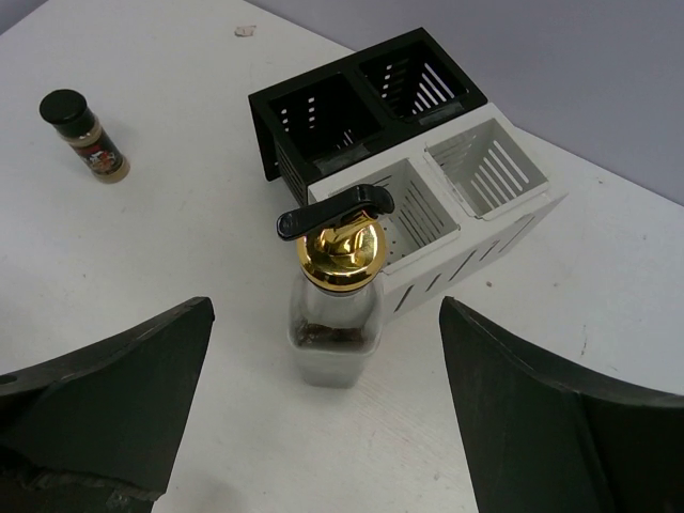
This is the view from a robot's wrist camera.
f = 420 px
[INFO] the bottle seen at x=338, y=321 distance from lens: 21.3cm
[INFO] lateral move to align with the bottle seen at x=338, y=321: 0.4cm to the right
